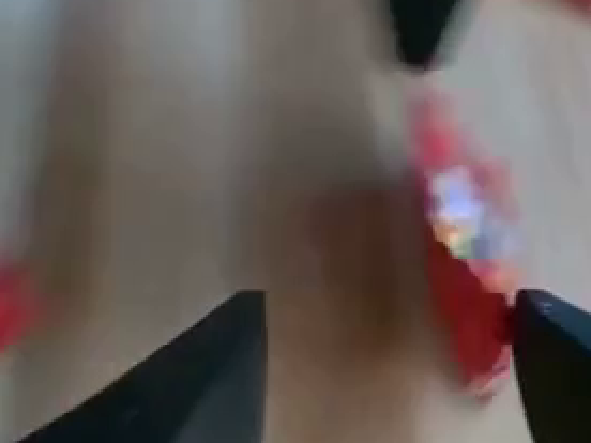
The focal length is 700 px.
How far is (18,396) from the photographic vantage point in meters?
0.13

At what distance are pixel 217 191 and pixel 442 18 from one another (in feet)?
0.21

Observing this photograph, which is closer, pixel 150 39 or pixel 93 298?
pixel 93 298

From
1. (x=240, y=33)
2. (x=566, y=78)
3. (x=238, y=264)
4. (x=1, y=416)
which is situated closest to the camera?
(x=1, y=416)

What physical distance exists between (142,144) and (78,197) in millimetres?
20

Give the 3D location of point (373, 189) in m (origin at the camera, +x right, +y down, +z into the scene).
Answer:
(0.020, -0.008, 0.178)

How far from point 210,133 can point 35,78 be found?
40 millimetres

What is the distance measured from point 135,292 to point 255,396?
0.188 ft

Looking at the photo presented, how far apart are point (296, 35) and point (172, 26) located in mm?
35

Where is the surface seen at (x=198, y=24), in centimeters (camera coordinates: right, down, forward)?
(-2.4, -5.0, 17.6)

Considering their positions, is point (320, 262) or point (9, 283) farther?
point (320, 262)

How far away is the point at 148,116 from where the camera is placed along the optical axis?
16.0cm

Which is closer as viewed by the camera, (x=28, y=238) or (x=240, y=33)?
(x=28, y=238)

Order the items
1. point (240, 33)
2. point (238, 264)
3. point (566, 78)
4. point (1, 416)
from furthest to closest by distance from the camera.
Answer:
point (566, 78) > point (240, 33) > point (238, 264) > point (1, 416)

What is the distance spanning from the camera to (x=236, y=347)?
0.273 feet

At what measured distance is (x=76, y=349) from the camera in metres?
0.13

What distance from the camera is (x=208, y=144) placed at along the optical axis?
0.536 feet

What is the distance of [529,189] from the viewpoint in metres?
0.20

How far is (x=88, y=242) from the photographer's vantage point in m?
0.14

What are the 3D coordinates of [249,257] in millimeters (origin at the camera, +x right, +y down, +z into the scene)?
(-10, 8, 156)

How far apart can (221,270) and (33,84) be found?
57 mm

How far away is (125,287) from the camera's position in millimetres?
143

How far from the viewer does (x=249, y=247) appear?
0.516ft
